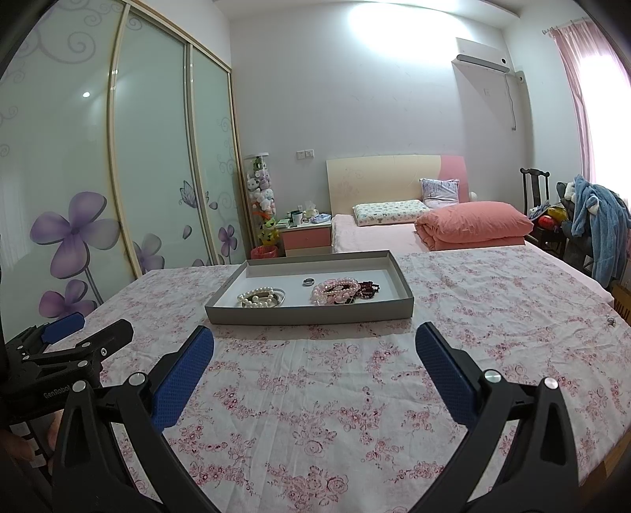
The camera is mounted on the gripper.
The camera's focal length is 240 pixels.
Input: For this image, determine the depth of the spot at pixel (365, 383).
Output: 23.6 cm
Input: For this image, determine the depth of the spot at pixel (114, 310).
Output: 43.2 cm
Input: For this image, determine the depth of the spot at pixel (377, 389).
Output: 22.5 cm
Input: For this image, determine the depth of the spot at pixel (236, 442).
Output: 17.3 cm
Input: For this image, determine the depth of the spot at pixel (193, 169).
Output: 153.2 cm
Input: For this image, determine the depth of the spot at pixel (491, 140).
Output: 200.8 cm
